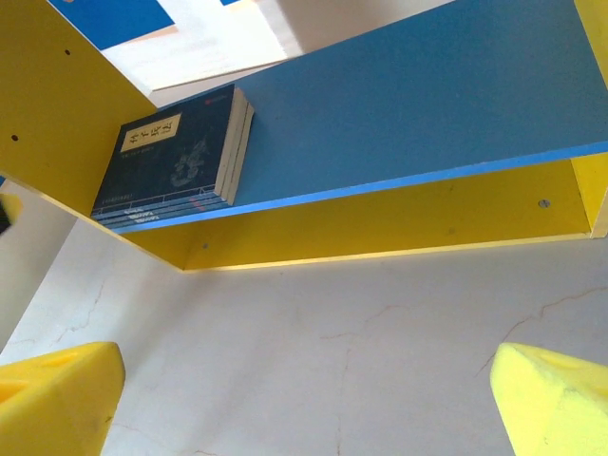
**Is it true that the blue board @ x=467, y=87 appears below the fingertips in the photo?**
No.

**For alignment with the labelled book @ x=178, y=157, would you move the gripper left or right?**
I'd say left.

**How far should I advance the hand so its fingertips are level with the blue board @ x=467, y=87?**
Approximately 24.7 centimeters.

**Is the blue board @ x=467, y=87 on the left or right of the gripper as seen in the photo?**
Right, that's it.

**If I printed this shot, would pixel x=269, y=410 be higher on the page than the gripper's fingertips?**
No.

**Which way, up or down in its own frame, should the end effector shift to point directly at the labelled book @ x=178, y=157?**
Go down.

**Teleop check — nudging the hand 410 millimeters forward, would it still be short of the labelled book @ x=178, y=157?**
No

